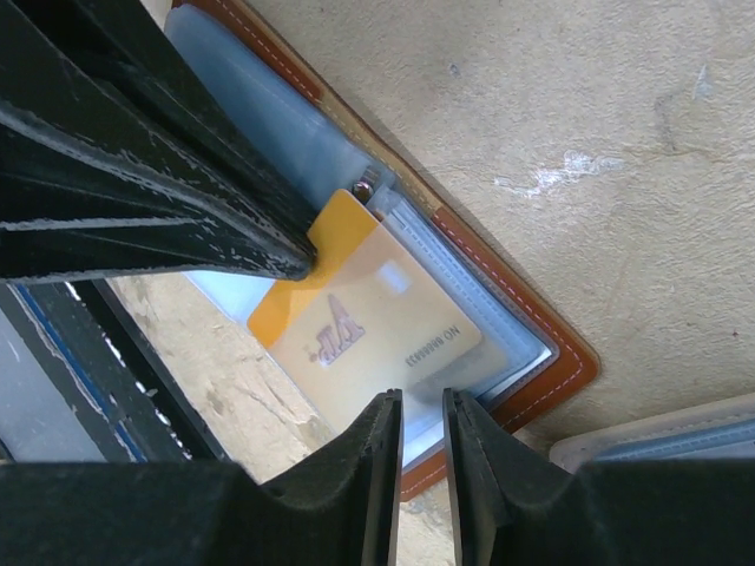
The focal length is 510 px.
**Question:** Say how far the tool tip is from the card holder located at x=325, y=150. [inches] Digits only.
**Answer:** 2.8

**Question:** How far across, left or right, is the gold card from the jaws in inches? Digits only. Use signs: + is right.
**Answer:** -0.8

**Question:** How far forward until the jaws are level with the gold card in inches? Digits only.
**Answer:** 0.6

